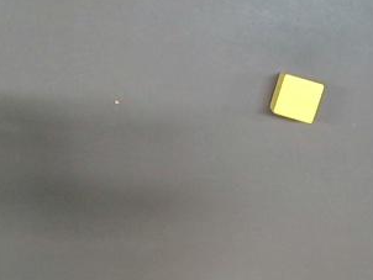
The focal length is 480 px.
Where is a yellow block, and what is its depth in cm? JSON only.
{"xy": [296, 99], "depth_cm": 57.7}
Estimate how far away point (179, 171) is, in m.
0.650
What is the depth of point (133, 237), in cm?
67.3
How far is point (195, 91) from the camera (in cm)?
62.4
